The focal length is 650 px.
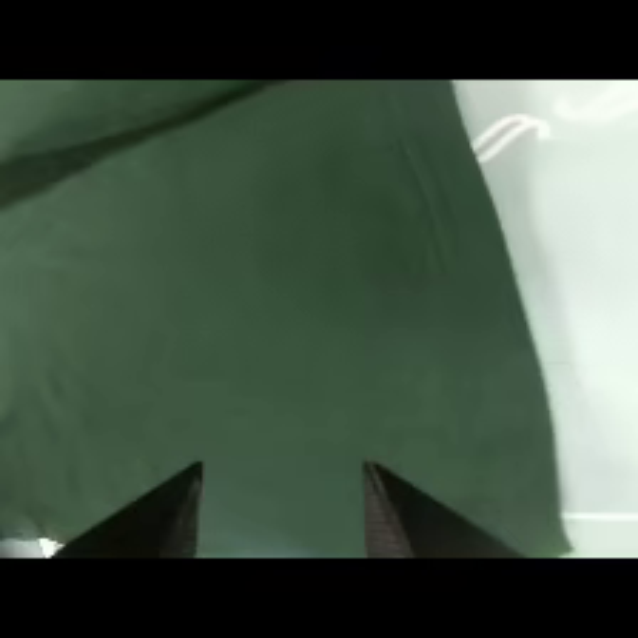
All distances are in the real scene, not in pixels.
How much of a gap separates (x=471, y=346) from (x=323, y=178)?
0.072m

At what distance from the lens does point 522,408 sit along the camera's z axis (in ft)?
0.683

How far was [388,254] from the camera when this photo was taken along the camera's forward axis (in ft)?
0.691

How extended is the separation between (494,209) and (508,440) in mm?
75

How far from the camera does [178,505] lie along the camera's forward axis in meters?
0.160

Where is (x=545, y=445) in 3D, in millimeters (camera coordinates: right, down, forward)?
(86, 29, 208)

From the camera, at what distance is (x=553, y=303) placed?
0.630 feet

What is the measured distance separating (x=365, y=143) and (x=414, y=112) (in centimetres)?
1.7

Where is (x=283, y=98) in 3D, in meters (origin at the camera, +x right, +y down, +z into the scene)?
(0.002, -0.082, 0.208)

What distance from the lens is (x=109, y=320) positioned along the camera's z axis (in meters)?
0.257

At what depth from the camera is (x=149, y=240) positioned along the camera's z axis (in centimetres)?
24.1

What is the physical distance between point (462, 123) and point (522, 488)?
0.118m

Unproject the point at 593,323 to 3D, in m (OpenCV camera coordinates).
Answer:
(0.091, -0.009, 0.187)

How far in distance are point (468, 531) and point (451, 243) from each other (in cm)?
9.5

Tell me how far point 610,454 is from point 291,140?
0.453 feet

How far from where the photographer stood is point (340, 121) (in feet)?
0.668

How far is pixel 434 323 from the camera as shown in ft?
0.695

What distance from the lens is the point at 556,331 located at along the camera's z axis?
194 mm
